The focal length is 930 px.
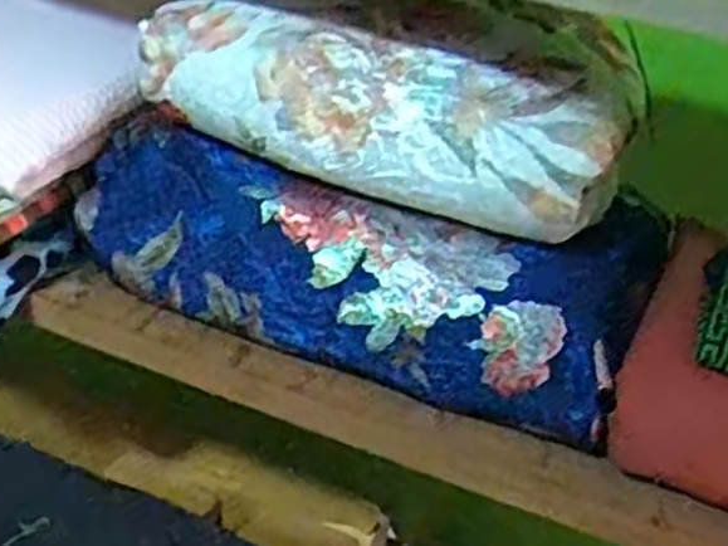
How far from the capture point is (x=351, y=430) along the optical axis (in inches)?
17.99

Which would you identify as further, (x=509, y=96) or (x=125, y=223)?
(x=125, y=223)

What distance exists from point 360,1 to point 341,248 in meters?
0.118

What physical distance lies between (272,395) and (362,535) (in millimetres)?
244

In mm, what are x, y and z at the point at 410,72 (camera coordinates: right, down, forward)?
(21, -92, 425)

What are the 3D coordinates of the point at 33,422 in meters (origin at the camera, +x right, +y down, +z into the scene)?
(-0.268, 0.121, 0.761)

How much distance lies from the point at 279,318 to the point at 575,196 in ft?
0.514

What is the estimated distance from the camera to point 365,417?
45.6cm

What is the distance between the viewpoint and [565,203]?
409 mm

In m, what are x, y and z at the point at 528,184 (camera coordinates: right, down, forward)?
(0.073, -0.039, 0.412)

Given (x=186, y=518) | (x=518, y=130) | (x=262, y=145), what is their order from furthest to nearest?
(x=186, y=518) → (x=262, y=145) → (x=518, y=130)

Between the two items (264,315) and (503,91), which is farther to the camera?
(264,315)

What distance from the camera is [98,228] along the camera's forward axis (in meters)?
0.485

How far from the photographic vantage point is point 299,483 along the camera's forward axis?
67.6 centimetres

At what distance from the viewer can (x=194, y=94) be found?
1.492 ft

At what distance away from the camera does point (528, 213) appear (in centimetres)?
42.2

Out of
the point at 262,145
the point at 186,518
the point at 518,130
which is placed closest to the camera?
the point at 518,130

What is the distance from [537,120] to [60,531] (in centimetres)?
44.4

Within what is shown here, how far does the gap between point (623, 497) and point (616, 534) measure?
16mm

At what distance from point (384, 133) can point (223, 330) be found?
141 mm

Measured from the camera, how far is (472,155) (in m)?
0.415

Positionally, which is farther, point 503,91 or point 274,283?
point 274,283

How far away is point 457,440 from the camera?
0.444 m
